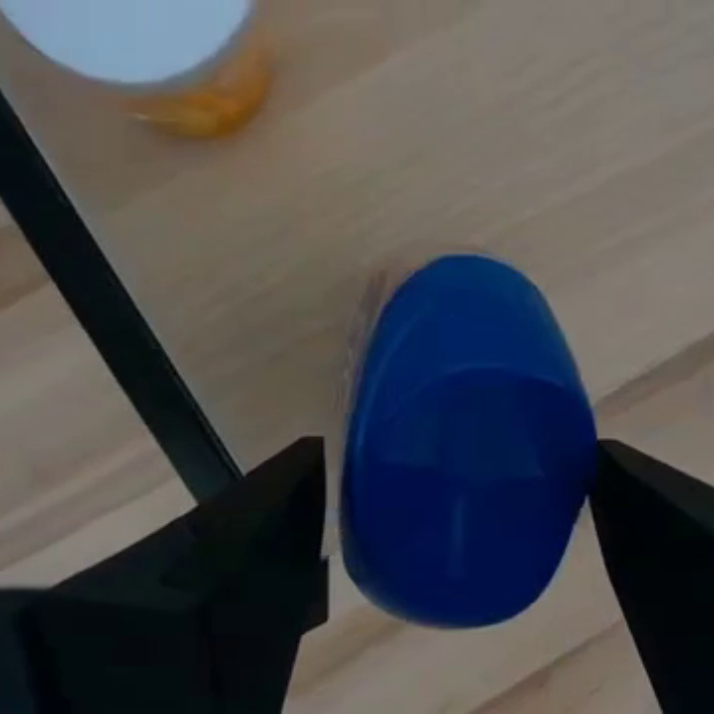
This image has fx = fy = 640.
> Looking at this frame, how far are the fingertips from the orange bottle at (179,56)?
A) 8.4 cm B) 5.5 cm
A
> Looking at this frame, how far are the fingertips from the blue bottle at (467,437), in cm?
1.7 cm
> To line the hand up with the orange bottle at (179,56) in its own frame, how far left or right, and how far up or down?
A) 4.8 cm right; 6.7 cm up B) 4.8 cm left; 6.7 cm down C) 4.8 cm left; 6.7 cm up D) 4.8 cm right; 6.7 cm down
C
